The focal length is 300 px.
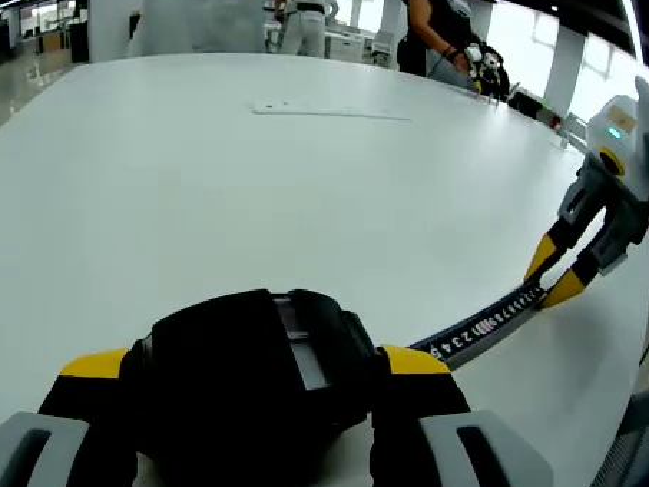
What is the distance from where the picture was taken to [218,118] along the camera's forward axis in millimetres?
383

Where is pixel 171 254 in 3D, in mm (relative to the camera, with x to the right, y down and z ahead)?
(-105, 9, 191)

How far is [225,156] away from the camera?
1.001 ft

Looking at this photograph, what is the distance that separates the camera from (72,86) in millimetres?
442

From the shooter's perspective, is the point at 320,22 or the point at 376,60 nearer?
the point at 320,22

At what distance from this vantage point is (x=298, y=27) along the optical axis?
2.035m

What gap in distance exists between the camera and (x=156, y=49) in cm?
74.5

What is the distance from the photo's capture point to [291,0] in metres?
1.901

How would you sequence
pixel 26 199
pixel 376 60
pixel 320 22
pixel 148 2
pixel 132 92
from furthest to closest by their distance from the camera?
pixel 376 60, pixel 320 22, pixel 148 2, pixel 132 92, pixel 26 199

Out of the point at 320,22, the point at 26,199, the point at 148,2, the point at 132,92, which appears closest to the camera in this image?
the point at 26,199

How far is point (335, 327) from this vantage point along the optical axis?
82 mm

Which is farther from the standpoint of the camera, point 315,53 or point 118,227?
point 315,53

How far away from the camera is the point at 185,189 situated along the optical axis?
0.811 ft

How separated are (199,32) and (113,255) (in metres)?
0.992

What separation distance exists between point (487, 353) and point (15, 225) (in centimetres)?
39.4

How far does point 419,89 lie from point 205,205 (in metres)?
0.943

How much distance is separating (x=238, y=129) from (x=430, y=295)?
30.5 cm

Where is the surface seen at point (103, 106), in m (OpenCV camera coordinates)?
(-0.356, -0.224, 0.363)

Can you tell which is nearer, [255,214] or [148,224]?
[148,224]

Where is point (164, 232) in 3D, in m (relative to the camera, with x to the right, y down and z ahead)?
(-0.119, -0.007, 0.203)

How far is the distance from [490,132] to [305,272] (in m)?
0.761

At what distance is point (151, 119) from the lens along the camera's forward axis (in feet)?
1.143

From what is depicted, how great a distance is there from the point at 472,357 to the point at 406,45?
4.926ft
